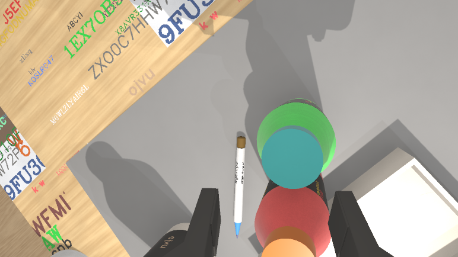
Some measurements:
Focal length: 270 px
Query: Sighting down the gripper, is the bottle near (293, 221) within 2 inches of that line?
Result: yes
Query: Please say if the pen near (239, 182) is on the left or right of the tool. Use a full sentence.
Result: For alignment with the pen near (239, 182), the direction of travel is left.
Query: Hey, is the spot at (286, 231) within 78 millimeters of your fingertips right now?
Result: yes
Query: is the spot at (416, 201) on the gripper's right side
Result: yes
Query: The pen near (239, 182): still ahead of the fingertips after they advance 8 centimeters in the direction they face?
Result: yes
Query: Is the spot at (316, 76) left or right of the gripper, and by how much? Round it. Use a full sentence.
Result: The left/right displacement of the spot at (316, 76) relative to the tool tip is 5 centimeters to the right.
